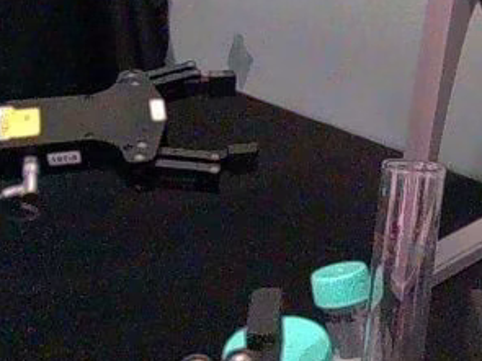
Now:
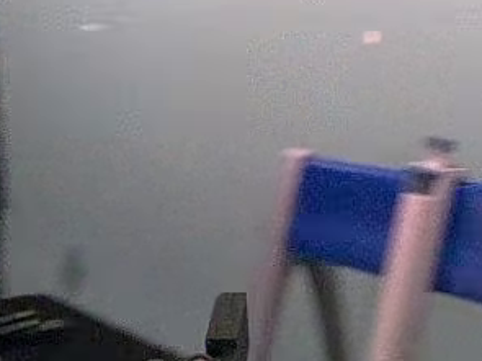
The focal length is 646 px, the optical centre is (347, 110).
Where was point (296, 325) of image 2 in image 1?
[470, 91]
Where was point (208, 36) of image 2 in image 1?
out of view
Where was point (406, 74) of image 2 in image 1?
out of view
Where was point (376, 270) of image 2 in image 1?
out of view
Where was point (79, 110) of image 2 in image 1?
out of view
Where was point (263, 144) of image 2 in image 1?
out of view
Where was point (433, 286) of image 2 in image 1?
out of view
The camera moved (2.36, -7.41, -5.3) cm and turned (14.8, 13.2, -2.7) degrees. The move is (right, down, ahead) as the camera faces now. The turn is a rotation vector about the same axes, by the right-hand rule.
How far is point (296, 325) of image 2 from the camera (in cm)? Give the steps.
Match in image 1: (470, 91)
Lens distortion: small
With the camera's turn undone = (470, 91) rotated by (-14.8, -13.2, 2.7) degrees = (317, 262)
Shift in y = 262 - 325 = -63 px
Pixels from centre = 262 - 110 = 152 px
Depth = (focal length × move down - pixels from centre × move ahead) / shift = (646 × (-7.41) - 152 × (-5.3)) / (-63) = (-4786.86 - (-805.6)) / (-63) = -3981.26 / (-63) = 63.2 cm
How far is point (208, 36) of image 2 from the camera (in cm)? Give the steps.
Match in image 1: out of view, so can't triangulate
Estimated depth ≈ 68.0 cm
